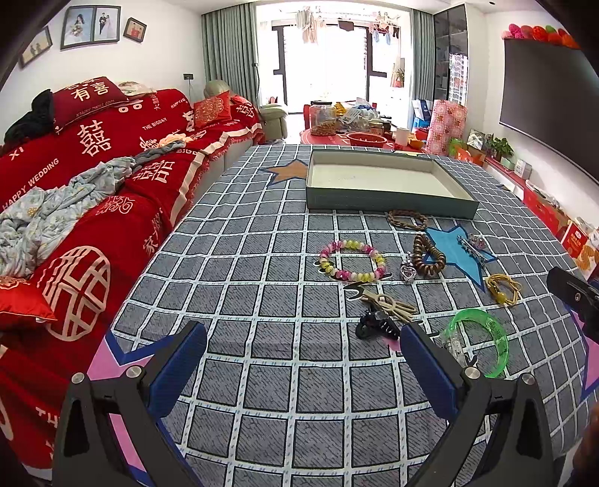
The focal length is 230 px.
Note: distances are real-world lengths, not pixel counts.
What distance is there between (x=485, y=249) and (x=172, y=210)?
1081mm

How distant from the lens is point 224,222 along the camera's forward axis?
32.5 centimetres

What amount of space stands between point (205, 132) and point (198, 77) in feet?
6.19

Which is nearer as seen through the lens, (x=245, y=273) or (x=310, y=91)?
(x=245, y=273)

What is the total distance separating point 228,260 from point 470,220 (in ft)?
1.24

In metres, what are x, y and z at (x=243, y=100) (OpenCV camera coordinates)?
(-0.723, -1.914, 2.298)

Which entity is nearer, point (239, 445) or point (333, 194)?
point (239, 445)

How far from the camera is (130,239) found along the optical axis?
639 millimetres

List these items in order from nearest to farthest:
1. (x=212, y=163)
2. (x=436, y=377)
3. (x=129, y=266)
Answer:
(x=436, y=377) → (x=129, y=266) → (x=212, y=163)

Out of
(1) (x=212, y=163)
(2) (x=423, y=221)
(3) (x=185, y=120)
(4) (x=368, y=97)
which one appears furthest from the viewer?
(4) (x=368, y=97)

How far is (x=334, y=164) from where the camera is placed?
1.568 ft

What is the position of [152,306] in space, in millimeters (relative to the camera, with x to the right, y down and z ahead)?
(-161, 55, 208)

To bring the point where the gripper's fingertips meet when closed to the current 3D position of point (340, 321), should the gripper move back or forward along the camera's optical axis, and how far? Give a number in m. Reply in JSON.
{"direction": "forward", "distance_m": 0.063}

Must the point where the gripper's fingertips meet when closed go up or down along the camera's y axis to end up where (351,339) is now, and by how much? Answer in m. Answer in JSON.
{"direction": "down", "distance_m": 0.034}

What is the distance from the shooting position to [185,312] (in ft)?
0.68

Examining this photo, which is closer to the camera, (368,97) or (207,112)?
(207,112)

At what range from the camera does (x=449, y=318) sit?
0.18 meters

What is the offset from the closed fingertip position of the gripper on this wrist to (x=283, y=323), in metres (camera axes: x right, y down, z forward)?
(-0.016, 0.023, 0.065)

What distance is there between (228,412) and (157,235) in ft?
2.84

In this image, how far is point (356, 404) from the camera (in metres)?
0.14

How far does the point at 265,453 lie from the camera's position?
111 mm

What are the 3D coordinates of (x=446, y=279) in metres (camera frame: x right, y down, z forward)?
(0.161, 0.026, 0.221)

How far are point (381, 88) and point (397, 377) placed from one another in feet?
17.27

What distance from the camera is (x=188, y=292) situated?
0.23m

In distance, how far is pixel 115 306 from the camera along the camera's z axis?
0.55 metres

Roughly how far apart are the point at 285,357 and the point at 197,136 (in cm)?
175.1

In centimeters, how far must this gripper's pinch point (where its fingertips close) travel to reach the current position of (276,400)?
7.2
